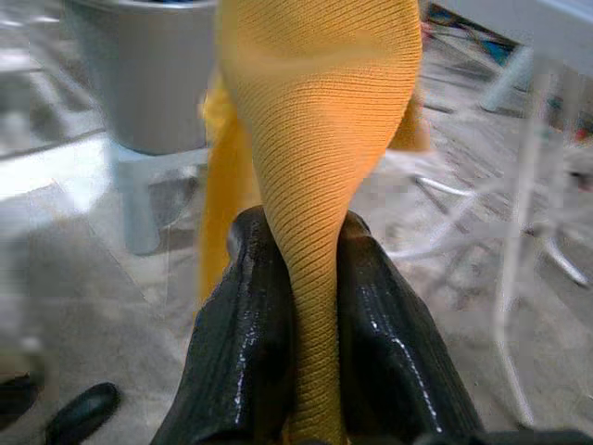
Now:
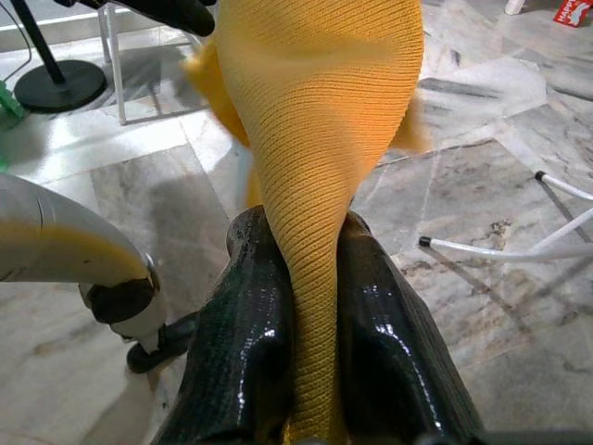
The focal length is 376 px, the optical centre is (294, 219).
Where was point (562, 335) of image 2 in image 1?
[462, 318]
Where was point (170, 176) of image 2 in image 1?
[35, 223]
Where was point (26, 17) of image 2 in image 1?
out of view
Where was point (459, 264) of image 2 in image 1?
hidden
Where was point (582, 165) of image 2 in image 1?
[445, 166]
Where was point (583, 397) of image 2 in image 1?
[486, 370]
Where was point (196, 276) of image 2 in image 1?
[87, 338]
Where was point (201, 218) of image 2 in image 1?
[84, 267]
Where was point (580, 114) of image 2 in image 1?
[436, 122]
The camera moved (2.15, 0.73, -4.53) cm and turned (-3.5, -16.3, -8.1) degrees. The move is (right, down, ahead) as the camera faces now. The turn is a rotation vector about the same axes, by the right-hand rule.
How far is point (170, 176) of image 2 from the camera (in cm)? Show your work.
Match in image 1: (35, 223)
Lens distortion: small
With the camera's turn undone = (35, 223) rotated by (3.5, 16.3, 8.1) degrees = (172, 176)
Disparity in x = 172 - 170 = 2 px, too small to triangulate
Depth ~ 106.5 cm
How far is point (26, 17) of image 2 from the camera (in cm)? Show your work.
Match in image 1: out of view, so can't triangulate
Depth ~ 113.1 cm
